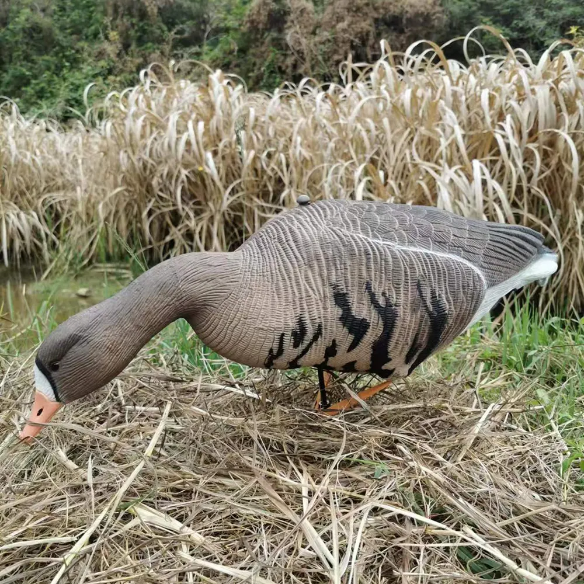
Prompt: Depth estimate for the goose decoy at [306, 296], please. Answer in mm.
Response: 1031 millimetres

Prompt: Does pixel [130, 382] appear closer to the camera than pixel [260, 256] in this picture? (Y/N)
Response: N

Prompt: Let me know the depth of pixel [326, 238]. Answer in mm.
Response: 1058 millimetres

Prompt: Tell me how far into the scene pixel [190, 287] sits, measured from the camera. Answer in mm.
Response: 1020 millimetres

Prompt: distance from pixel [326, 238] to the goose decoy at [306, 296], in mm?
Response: 81 millimetres

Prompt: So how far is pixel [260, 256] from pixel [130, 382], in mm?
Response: 390 millimetres

